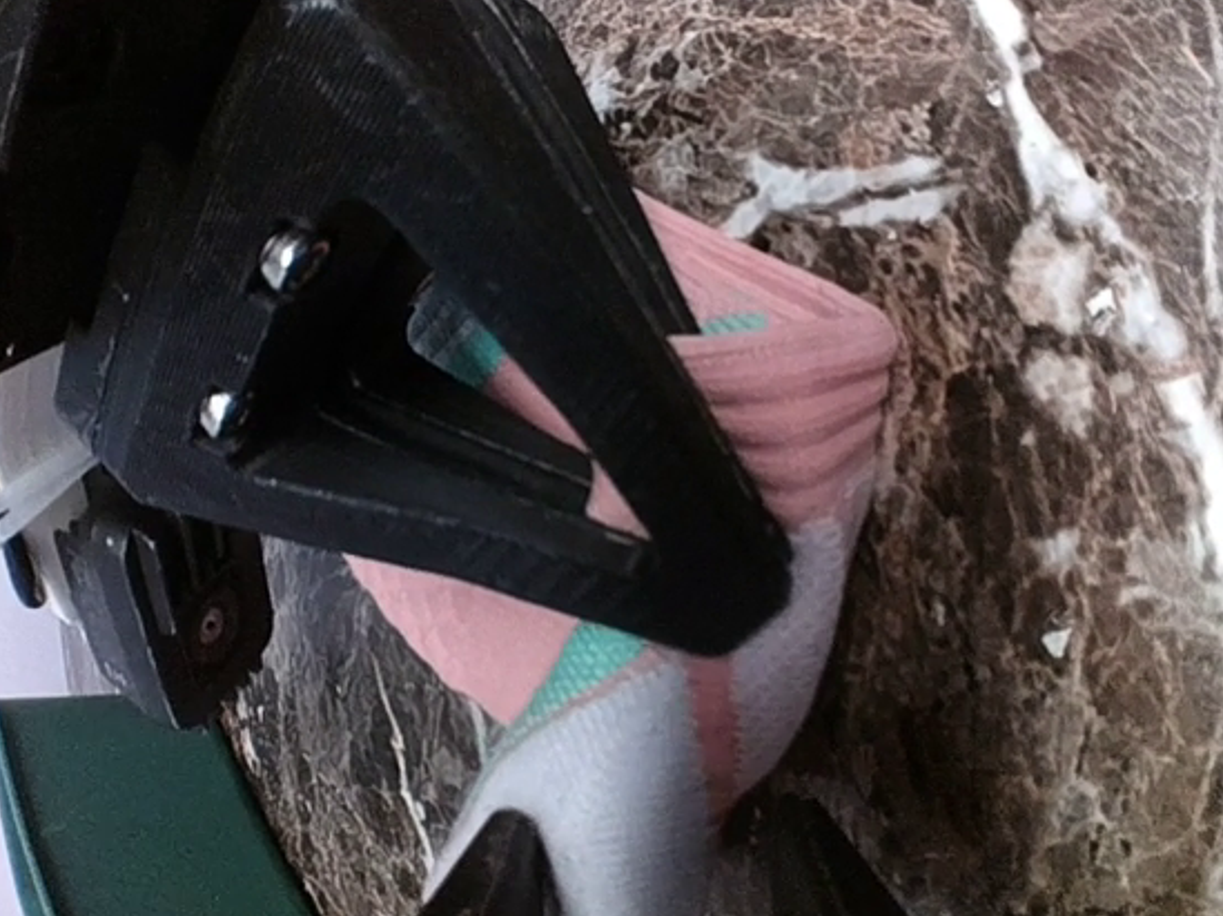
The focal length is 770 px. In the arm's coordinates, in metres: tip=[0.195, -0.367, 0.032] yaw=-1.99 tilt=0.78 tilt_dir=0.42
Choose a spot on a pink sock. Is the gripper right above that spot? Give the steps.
Pink sock: pixel (803, 375)
Spot straight below the gripper: (656, 838)
Error right in the image ≈ 0.024 m
Error up in the image ≈ 0.059 m
Image right, in the arm's axes = (cos(yaw), sin(yaw)) = (cos(-1.99), sin(-1.99)) = (-0.407, -0.913)
Image up, in the arm's axes = (-sin(yaw), cos(yaw)) = (0.913, -0.407)
Move = error right * image right + error up * image up = 0.024 * (-0.407, -0.913) + 0.059 * (0.913, -0.407) = (0.044, -0.046) m
Target = tip + move = (0.195, -0.367) + (0.044, -0.046) = (0.239, -0.413) m
Length of the move = sqrt(0.044^2 + (-0.046)^2) = 0.064 m
Lined up (within 0.02 m)? 0.064 >= 0.02, so no
